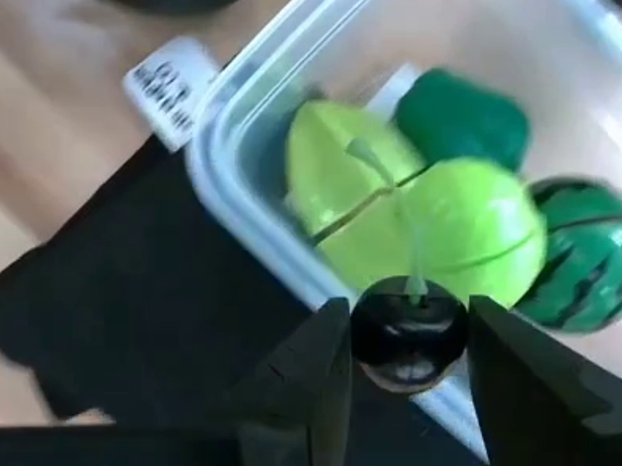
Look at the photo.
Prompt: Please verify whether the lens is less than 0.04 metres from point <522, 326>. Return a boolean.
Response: False

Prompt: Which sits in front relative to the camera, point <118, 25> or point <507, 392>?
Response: The closer one is point <507, 392>.

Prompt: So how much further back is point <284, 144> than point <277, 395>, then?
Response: Depth difference is 0.15 metres.

